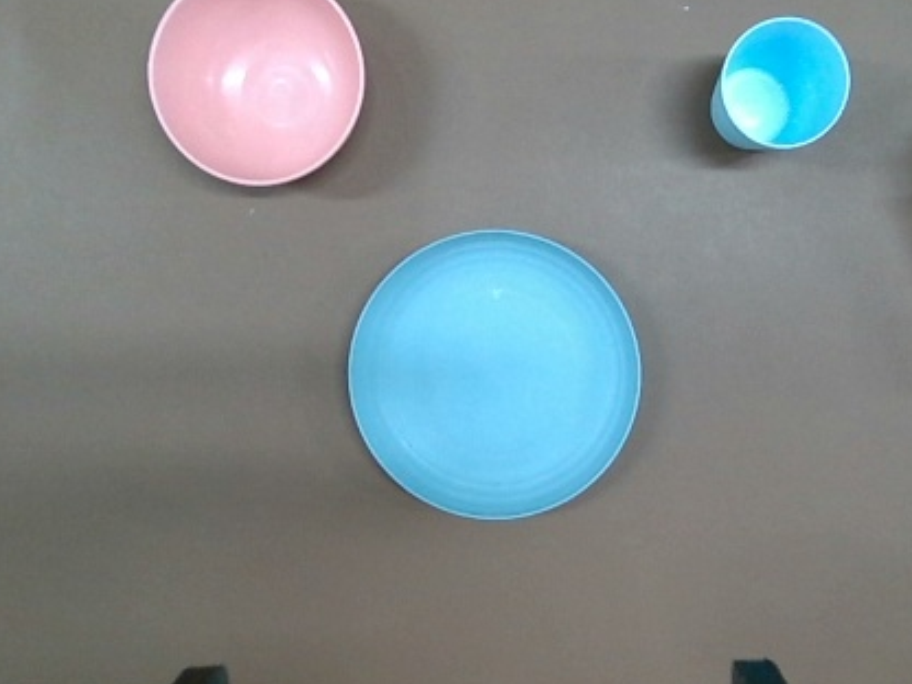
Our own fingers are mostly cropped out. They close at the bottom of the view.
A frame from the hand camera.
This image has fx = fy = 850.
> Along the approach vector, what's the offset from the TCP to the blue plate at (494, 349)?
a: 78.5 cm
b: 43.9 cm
b: 43.9 cm
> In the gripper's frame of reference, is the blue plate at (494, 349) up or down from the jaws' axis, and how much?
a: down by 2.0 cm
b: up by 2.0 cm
b: up by 2.0 cm
